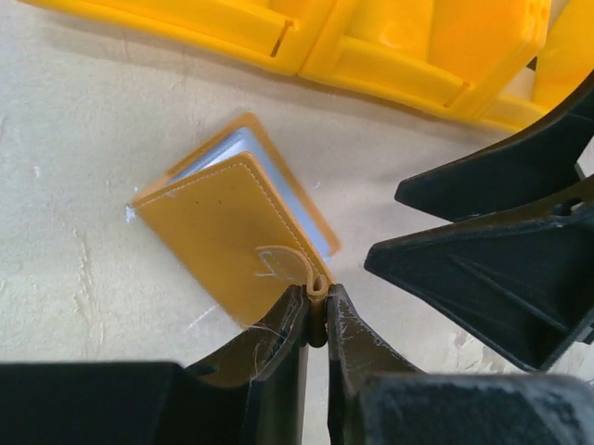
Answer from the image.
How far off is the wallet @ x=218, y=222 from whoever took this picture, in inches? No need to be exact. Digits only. 7
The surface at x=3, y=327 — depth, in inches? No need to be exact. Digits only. 8
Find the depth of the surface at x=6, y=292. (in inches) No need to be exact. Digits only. 8
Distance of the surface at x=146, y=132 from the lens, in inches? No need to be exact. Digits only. 8
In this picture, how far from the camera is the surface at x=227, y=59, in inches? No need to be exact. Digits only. 9
